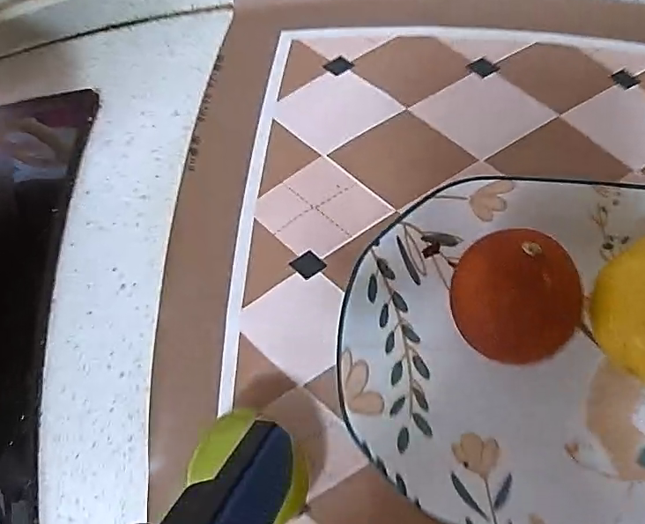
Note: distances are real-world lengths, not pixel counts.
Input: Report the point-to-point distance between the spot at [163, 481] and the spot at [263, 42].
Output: It comes to 26.0 cm.
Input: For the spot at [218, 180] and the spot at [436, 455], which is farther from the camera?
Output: The spot at [218, 180] is deeper.
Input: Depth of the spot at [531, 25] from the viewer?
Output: It's 28.3 cm away.
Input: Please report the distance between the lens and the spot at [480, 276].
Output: I'd say 19.9 cm.
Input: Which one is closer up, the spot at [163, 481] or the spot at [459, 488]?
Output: Should be the spot at [459, 488].
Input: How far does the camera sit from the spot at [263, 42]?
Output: It's about 32.2 cm away.
